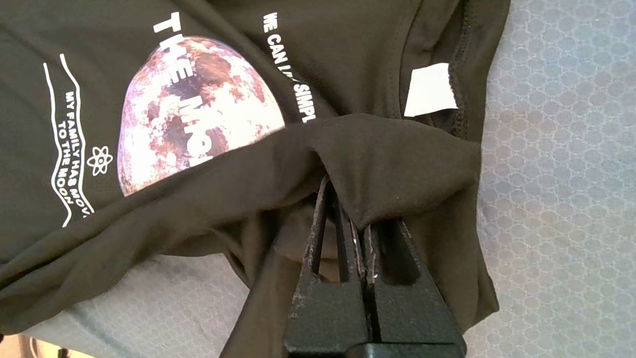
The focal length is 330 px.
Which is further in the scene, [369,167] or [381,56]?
[381,56]

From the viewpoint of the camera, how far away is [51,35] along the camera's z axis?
0.849ft

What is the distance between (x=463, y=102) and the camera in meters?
0.164

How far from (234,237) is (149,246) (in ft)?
0.212

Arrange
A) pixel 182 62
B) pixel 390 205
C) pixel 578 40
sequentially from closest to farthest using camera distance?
pixel 390 205 < pixel 578 40 < pixel 182 62

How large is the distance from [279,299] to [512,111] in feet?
0.496

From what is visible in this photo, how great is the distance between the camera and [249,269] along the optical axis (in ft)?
0.601

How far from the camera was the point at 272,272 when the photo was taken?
0.166 metres

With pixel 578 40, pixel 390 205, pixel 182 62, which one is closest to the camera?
pixel 390 205

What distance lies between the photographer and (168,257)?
24.8 centimetres

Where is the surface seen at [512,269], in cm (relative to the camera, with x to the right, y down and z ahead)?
(10.6, 4.9, 17.5)

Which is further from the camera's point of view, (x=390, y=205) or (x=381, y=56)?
(x=381, y=56)

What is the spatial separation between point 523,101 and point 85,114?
11.64 inches

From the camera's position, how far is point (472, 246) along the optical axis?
0.441 ft

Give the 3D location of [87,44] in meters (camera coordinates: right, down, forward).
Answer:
(-0.172, -0.100, 0.248)

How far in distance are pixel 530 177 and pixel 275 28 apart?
16.3cm

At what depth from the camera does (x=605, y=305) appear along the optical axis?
0.159 metres

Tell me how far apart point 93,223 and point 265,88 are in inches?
5.86

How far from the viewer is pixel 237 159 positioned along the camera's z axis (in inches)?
6.92

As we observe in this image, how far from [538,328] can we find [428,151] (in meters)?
0.129

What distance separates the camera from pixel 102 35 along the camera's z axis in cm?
24.2

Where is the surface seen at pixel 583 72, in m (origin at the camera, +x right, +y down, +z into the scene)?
(0.125, -0.050, 0.152)

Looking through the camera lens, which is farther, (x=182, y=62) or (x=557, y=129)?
(x=182, y=62)
